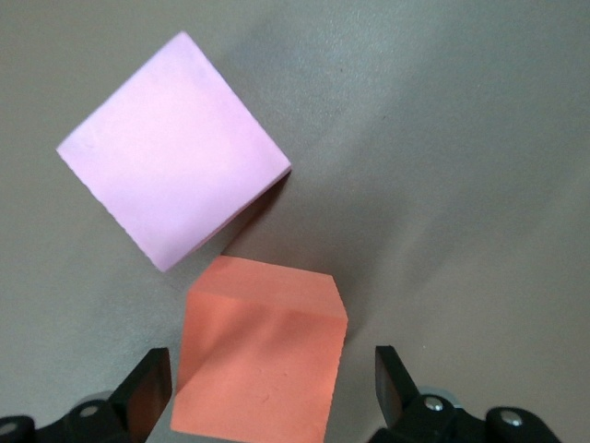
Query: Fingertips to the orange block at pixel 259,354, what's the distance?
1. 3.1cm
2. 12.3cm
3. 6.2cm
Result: 1. 3.1cm
